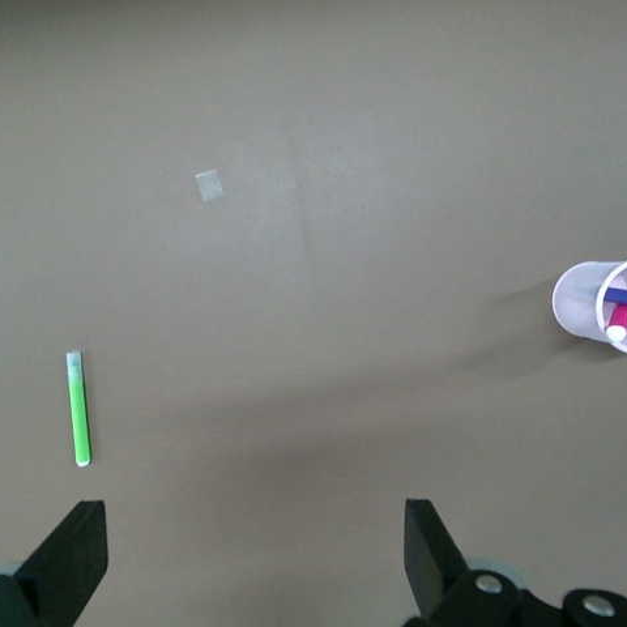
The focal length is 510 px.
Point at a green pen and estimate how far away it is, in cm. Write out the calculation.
Position in the image: (73, 358)
Endpoints: (73, 351), (84, 466)
Apparent size = sqrt((84 - 73)^2 + (466 - 351)^2) = 116 px
Actual size: about 13.1 cm
Depth = focal length * actual size / apparent size = 510 * 13.1 / 116 = 57.6 cm
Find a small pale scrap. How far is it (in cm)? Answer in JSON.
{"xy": [210, 188], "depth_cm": 53.4}
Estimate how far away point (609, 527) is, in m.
0.558
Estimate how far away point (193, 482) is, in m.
0.573
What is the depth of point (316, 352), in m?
0.550
